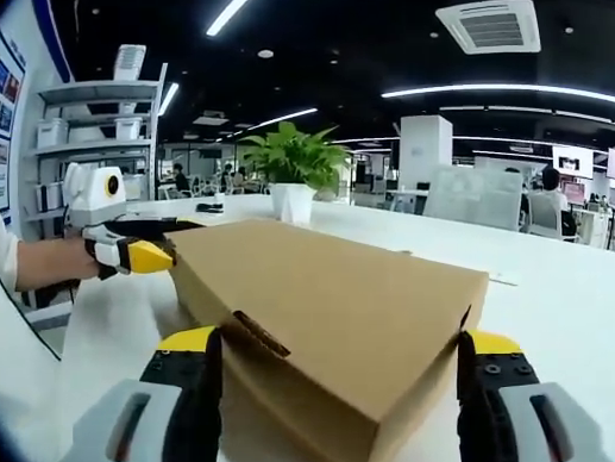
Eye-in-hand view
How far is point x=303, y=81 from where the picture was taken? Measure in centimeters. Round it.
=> roughly 367 cm
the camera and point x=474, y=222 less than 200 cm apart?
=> yes
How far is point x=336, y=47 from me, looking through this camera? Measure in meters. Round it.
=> roughly 2.58 m
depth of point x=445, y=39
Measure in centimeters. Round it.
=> roughly 191 cm
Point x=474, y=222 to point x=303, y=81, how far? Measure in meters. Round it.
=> roughly 3.81 m
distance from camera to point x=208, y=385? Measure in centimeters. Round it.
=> roughly 7 cm
